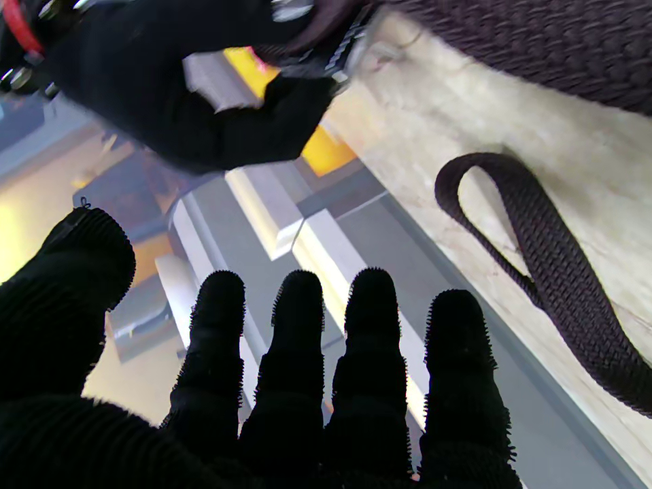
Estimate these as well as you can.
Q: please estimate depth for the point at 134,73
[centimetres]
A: The point at 134,73 sits about 15.9 centimetres away.
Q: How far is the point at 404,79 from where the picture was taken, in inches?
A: It's roughly 11.7 inches from the lens.
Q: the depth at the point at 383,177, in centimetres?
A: It's roughly 50.7 centimetres from the lens.
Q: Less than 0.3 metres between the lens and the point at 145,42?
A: Yes.
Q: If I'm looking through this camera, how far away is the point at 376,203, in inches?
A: Close to 20.3 inches.
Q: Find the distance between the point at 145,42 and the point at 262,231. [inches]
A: The distance is about 14.3 inches.
